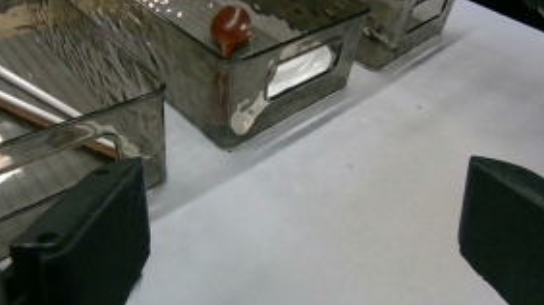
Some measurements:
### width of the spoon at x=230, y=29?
3.9 centimeters

